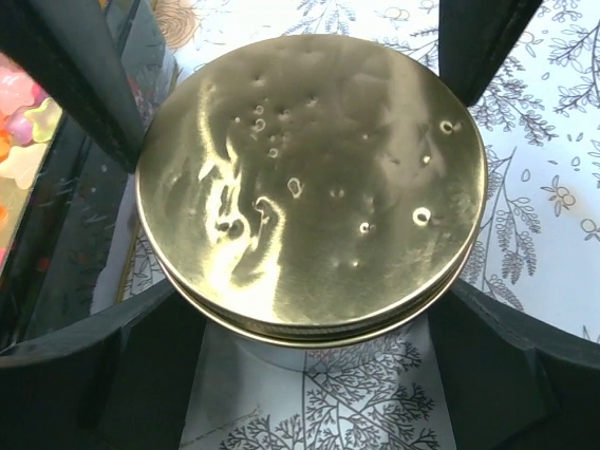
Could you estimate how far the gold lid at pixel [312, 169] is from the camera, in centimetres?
9.5 centimetres, roughly.
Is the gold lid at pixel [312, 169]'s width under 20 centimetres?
Yes
